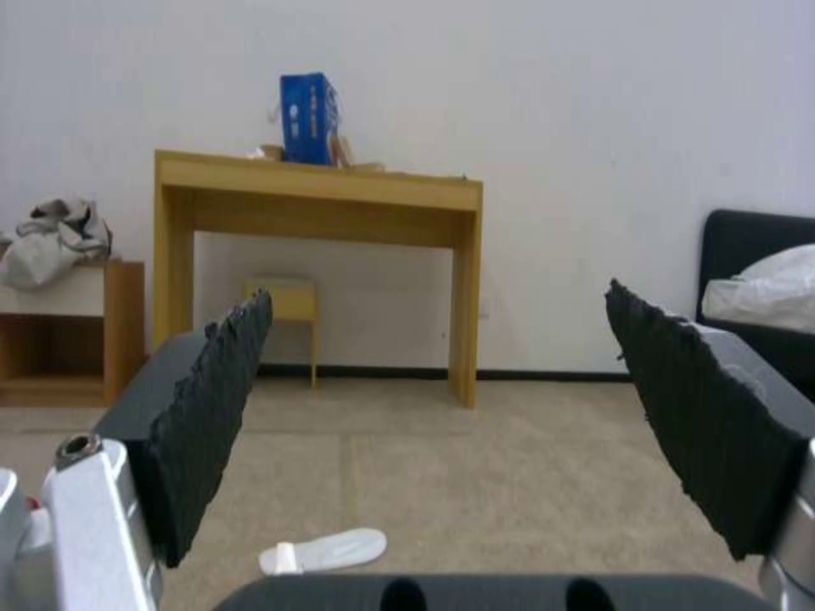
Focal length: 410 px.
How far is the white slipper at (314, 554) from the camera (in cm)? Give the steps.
True span ≈ 27.5 cm
Edge pixels: (260, 565), (386, 541)
Apparent span = √((386 − 260)² + (565 − 541)²) = 128 px
Depth = focal length × true span / apparent span = 410 × 27.5 / 128 = 88.1 cm
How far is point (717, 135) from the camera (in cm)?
252.1
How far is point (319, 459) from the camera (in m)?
1.35
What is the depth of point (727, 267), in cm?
253.1
